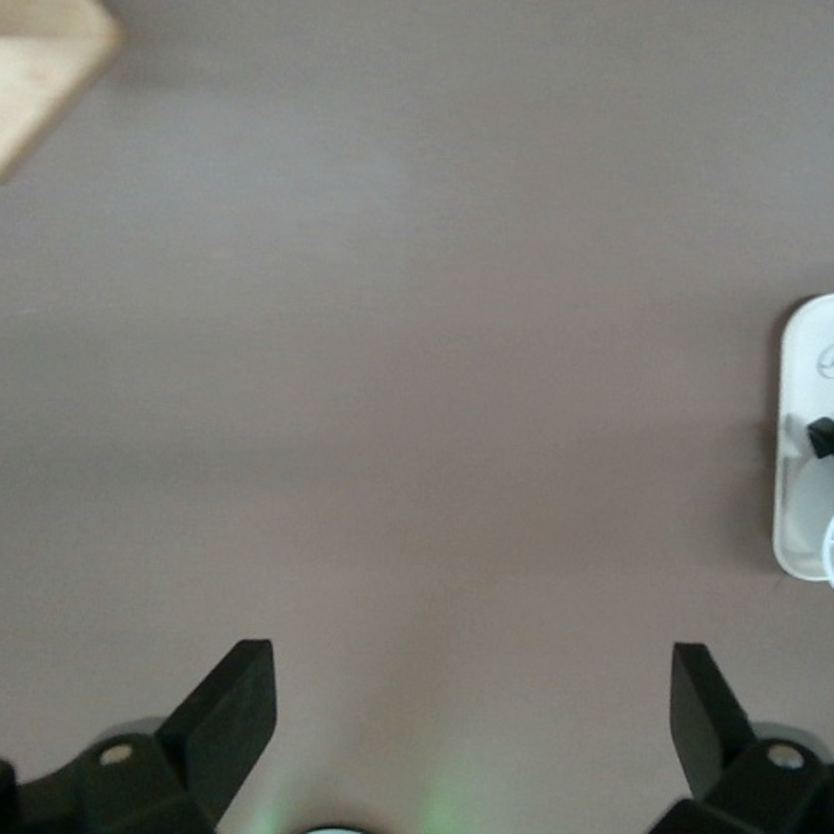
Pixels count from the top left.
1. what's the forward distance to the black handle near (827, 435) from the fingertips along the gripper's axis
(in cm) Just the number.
28.5
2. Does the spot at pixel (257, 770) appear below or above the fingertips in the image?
below
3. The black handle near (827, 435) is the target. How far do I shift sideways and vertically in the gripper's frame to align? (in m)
right by 0.218 and up by 0.030
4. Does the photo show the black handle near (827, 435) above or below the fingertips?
above
